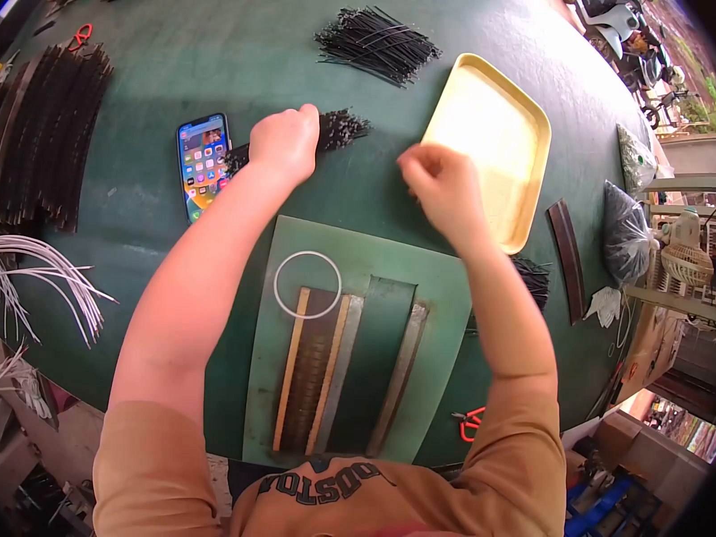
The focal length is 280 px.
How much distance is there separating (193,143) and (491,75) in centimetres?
48.5

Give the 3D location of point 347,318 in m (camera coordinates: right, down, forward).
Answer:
(-0.014, 0.064, 0.352)

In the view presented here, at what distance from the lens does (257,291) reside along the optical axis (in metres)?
0.328

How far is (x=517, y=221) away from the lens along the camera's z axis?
39.7cm

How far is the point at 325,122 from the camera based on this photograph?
282mm

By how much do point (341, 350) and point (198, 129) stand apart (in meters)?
0.352

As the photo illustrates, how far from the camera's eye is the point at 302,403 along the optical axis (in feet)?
1.143

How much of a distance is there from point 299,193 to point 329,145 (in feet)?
0.239

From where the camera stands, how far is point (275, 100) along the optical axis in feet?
1.004

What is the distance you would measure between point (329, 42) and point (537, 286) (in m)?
0.518

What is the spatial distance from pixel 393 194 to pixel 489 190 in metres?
0.158

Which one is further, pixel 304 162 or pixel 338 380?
pixel 338 380

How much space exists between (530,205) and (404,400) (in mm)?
377

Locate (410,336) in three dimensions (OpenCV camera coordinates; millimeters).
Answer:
(75, 95, 376)

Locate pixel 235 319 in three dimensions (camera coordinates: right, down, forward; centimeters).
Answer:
(-15.7, 6.6, 32.5)

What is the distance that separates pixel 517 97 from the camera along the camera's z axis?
36.6cm

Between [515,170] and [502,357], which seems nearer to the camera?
[502,357]

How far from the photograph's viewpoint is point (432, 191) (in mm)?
237

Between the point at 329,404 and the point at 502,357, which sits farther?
the point at 329,404

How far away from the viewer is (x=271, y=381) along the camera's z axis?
0.339m

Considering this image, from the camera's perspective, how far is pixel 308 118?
25.5cm
